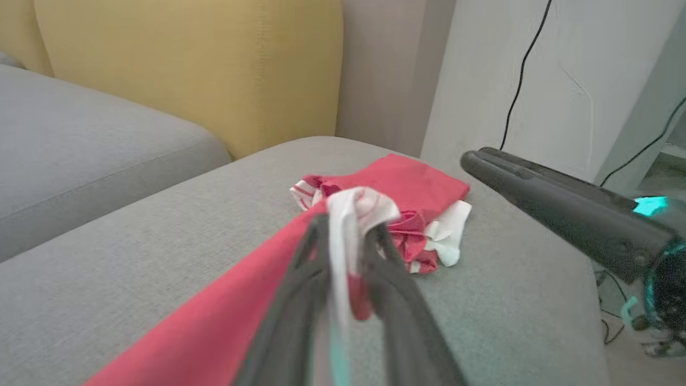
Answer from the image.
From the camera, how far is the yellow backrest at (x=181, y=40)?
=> About 66.7 centimetres.
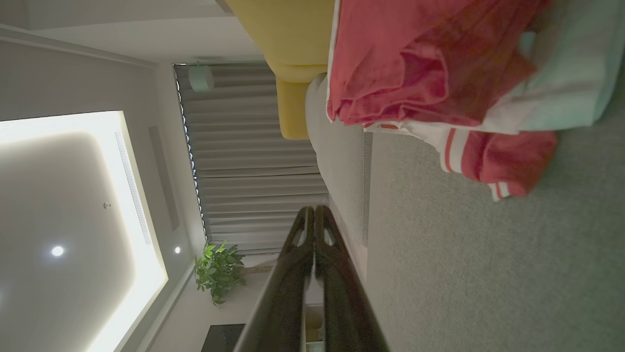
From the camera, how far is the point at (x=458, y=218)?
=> About 16.8 centimetres.
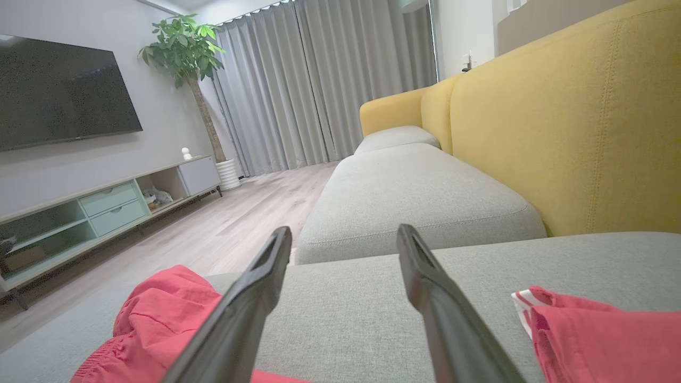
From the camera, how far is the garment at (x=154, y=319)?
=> About 25.9 centimetres.
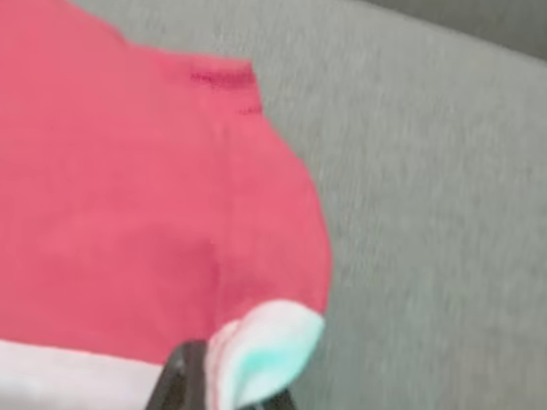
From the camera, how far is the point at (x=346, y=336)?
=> About 18.0 centimetres.
